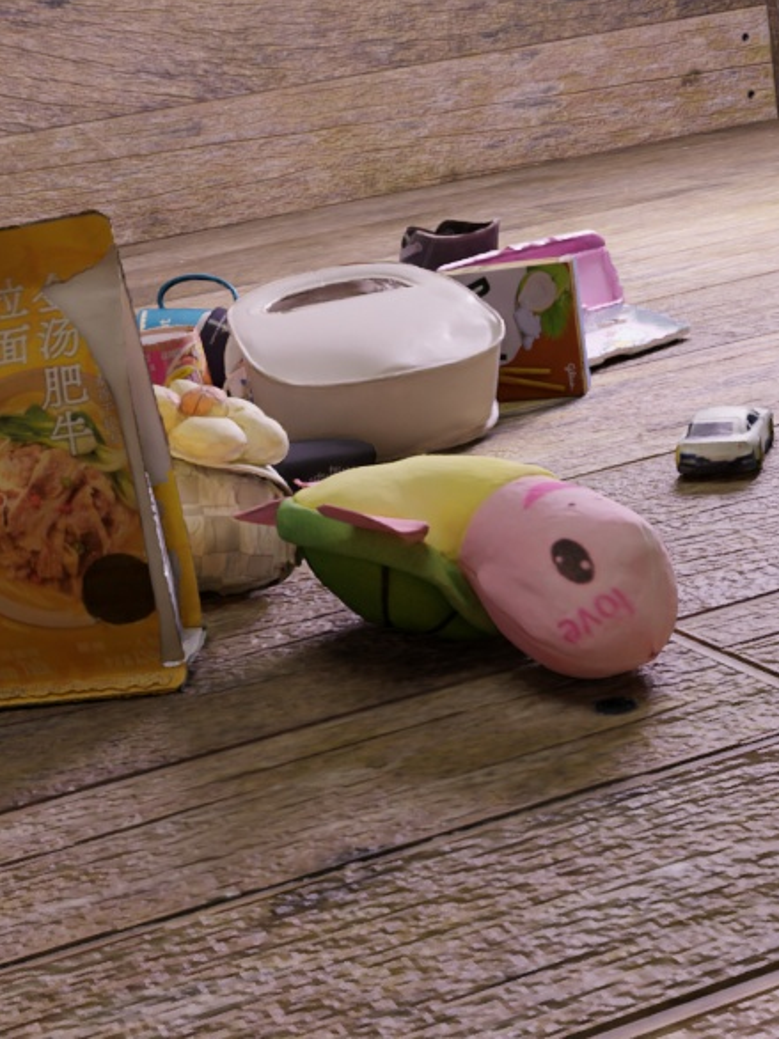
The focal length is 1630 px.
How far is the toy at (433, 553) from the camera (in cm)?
74.7
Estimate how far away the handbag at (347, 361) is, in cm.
117.0
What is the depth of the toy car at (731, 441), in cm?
97.1
